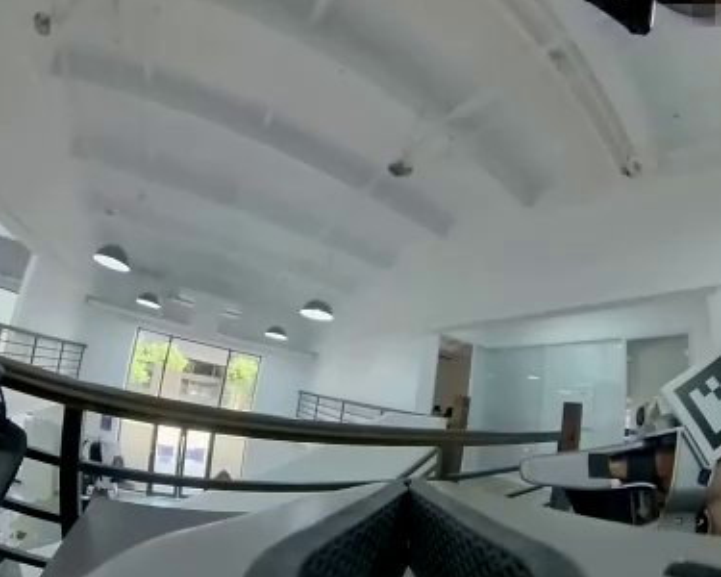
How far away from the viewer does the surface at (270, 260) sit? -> around 6.05 m
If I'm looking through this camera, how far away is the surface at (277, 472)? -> around 2.20 m
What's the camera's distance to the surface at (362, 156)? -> around 3.55 m
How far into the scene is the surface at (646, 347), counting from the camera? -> around 2.97 m
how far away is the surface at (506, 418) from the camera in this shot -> around 4.41 m
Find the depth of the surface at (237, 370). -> around 6.58 m
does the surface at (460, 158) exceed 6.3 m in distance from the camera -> no
